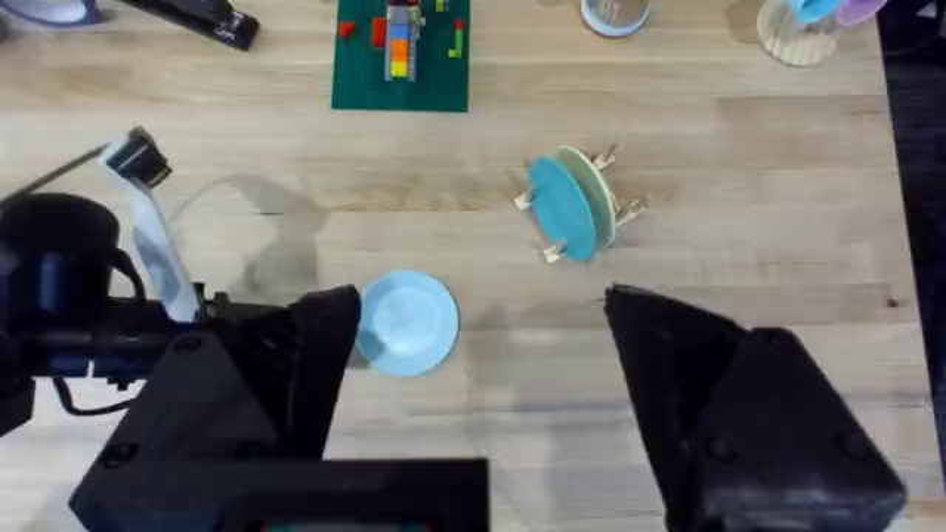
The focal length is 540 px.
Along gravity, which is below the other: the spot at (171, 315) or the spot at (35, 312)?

the spot at (171, 315)

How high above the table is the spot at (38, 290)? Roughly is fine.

about 0.28m

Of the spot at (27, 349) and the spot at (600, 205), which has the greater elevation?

the spot at (27, 349)

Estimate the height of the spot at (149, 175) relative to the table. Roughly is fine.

about 0.26m

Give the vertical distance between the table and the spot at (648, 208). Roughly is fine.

about 0.00m

